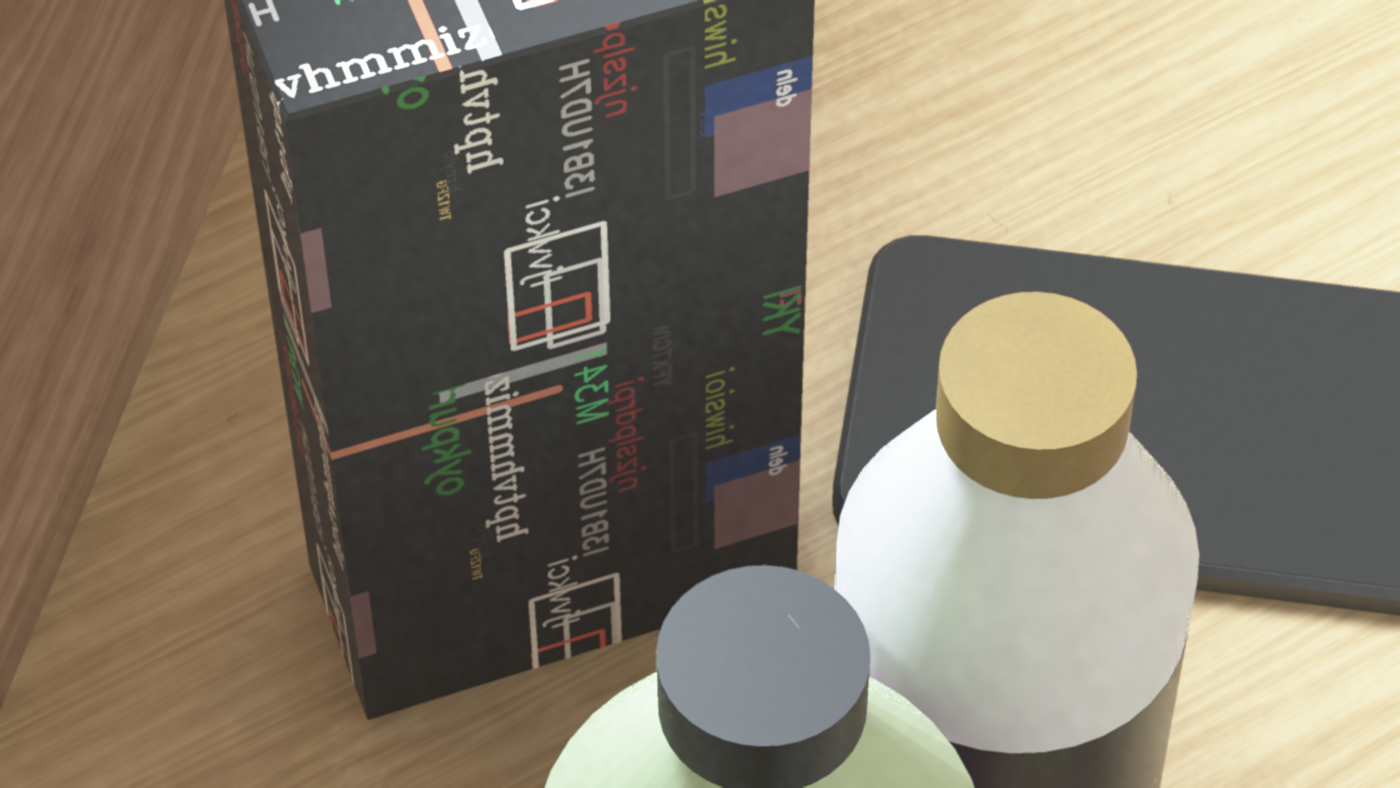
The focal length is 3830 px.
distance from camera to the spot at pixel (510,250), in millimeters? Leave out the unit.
634
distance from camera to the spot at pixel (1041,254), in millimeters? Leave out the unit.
787
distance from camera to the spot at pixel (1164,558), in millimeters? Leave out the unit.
607
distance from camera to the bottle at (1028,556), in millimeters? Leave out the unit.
592
